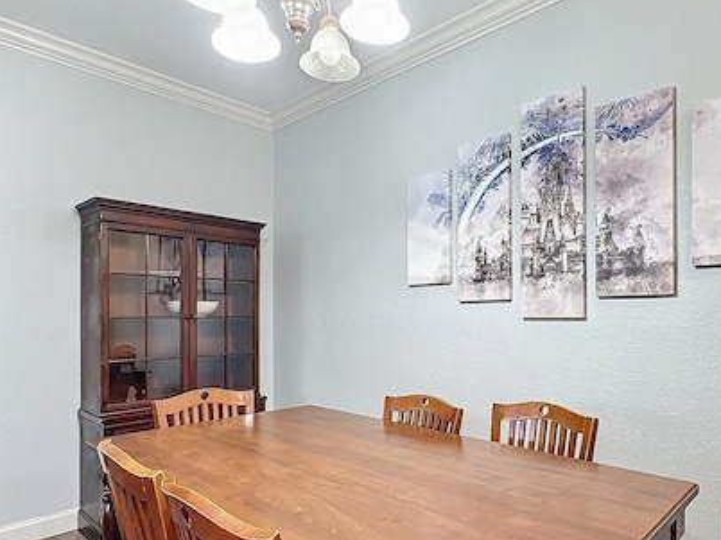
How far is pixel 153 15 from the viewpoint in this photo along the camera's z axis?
291 centimetres

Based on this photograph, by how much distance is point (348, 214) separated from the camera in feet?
11.3

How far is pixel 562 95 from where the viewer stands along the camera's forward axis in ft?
7.48

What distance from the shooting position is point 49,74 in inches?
128

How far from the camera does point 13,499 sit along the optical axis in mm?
2898

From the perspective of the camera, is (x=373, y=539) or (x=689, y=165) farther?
(x=689, y=165)

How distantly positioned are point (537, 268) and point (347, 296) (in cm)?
143

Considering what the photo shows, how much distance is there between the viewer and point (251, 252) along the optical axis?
372 cm

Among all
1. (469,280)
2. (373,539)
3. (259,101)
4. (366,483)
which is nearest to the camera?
(373,539)

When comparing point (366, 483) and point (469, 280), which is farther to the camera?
point (469, 280)

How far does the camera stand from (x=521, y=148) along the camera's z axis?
2.42 metres

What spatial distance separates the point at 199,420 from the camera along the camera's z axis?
236 cm

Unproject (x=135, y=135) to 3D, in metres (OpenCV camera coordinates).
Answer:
(-1.36, -0.81, 3.56)

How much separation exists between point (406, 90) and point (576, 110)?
1.16 metres

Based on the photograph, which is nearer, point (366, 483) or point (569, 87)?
point (366, 483)

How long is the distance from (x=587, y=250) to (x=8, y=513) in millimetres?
3206

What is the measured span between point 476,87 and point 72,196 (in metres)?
2.35

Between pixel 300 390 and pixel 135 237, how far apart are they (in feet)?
4.67

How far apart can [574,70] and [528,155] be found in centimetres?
39

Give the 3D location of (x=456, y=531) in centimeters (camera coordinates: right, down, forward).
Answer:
(20, 55, 102)

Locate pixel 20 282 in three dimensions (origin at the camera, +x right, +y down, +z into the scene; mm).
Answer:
(-1784, 91, 3046)

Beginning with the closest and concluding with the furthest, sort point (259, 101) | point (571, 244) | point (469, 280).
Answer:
point (571, 244), point (469, 280), point (259, 101)

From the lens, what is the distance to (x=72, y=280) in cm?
322
